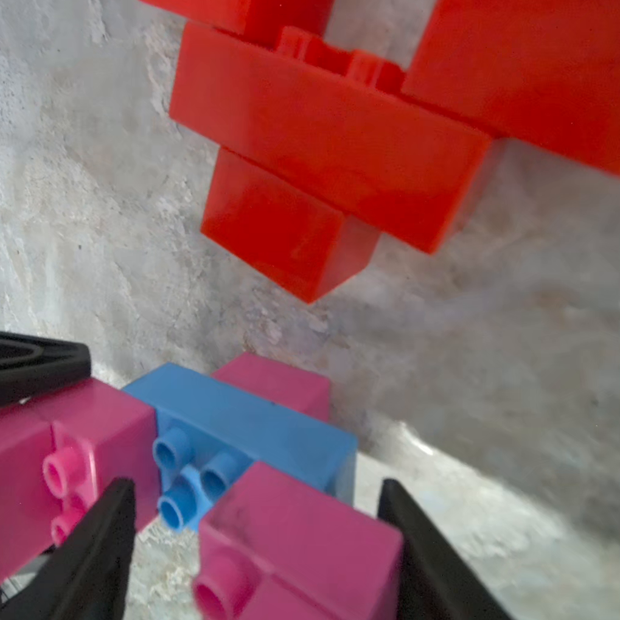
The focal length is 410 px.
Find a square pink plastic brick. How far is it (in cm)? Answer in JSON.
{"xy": [103, 425], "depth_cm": 9.9}
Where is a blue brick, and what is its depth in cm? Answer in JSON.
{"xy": [221, 428], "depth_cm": 9.6}
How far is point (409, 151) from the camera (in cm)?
6.6
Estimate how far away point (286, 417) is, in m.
0.10
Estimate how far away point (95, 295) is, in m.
0.18
